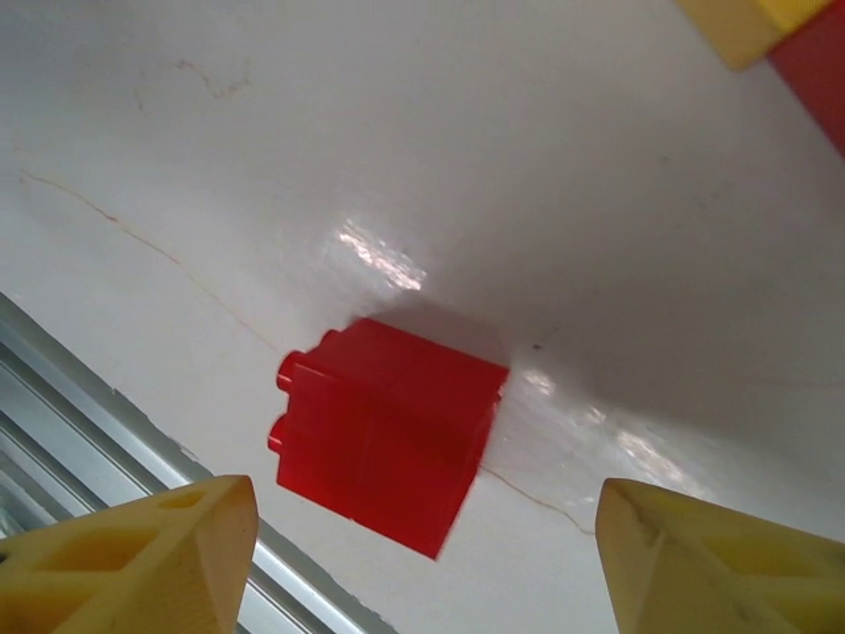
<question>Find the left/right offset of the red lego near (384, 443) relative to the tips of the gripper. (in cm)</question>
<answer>It's 0.8 centimeters to the left.</answer>
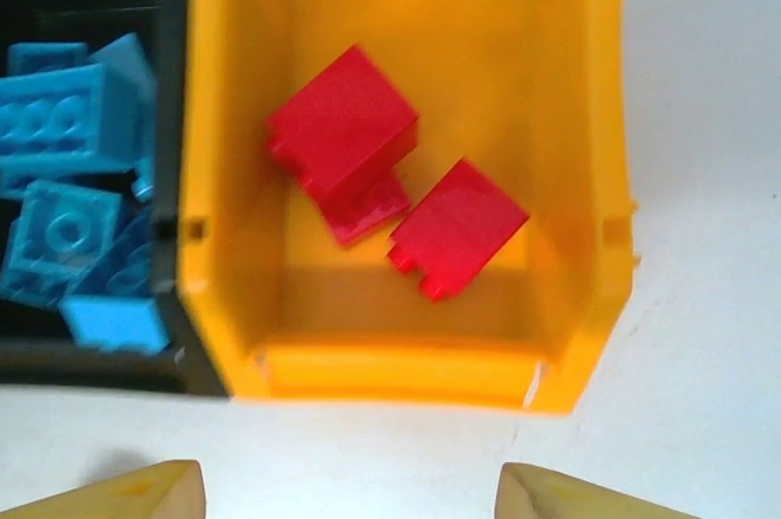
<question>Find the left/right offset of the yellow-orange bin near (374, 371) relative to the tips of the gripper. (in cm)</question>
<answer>It's 0.8 centimeters to the right.</answer>
